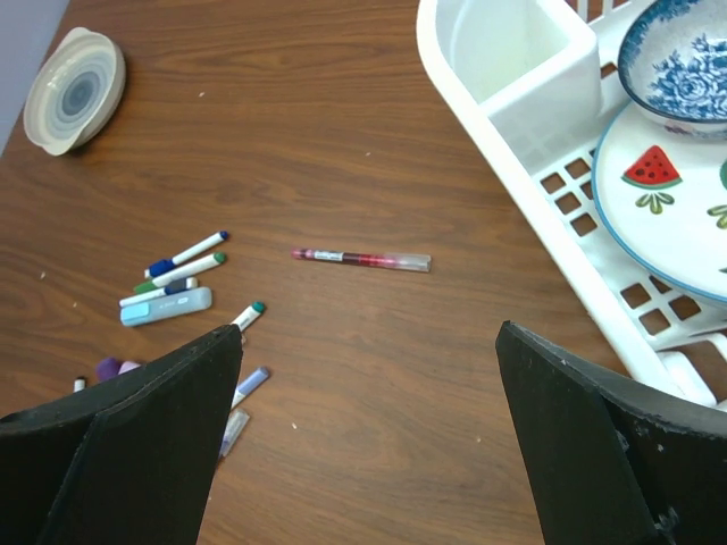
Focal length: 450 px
> Tell the distance of the fingers tips to the pink pen near (407, 261).
25.4 cm
